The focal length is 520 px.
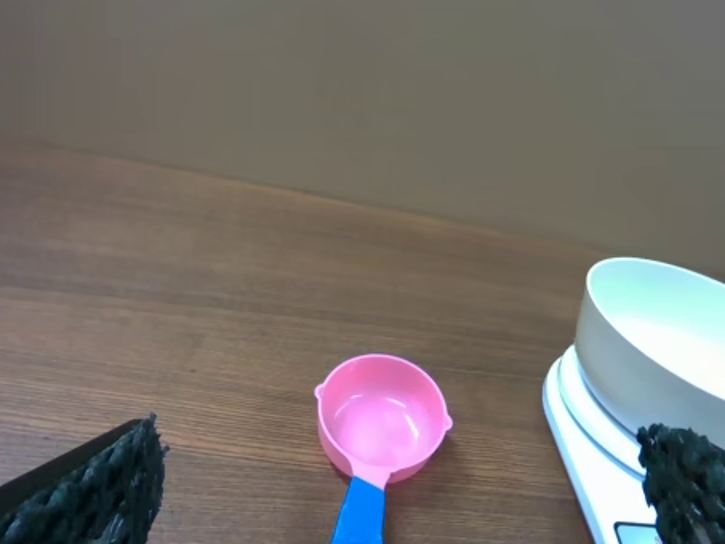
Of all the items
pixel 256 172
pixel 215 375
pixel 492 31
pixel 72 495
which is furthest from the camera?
pixel 256 172

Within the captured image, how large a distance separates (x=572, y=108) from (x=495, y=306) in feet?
0.84

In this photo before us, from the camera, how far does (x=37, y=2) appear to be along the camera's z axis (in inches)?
20.78

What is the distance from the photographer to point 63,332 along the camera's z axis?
1.162 ft

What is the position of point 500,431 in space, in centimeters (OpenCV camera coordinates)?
(9.3, 10.7, 34.3)

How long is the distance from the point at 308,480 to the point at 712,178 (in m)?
0.60

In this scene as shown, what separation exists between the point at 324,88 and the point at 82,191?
25.8 cm

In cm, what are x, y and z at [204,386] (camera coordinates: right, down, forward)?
(-9.7, 7.1, 33.5)

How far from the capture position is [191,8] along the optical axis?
525 mm

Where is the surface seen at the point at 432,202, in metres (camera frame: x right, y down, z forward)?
(0.086, -0.084, 0.623)

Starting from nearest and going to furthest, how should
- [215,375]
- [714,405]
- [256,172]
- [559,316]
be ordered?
[714,405], [215,375], [559,316], [256,172]

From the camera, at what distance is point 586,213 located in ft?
2.05

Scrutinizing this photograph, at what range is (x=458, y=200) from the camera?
0.62 m

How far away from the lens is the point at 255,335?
1.264 ft

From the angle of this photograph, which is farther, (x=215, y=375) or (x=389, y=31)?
(x=389, y=31)

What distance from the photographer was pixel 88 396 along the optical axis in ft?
1.03

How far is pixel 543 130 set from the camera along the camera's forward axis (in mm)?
574

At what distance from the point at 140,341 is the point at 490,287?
0.31 meters

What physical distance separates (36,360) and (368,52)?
0.40 metres

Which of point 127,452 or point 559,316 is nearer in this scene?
point 127,452

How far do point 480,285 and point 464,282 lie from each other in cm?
1.7

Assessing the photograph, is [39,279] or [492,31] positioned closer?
[39,279]

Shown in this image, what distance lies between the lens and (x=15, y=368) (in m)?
0.32
